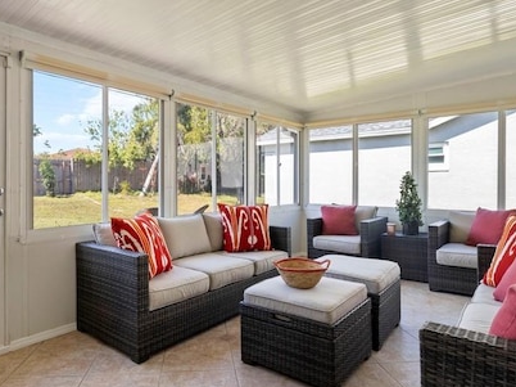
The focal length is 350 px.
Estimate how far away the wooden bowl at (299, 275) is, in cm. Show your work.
Endpoints: (275, 265), (328, 269)
Physical size ≈ 33.4 cm
Size in pixels = sqrt((328 - 275)^2 + (269 - 265)^2) = 53 px
Distance = focal length * physical size / size in pixels = 350 * 33.4 / 53 = 220.6 cm
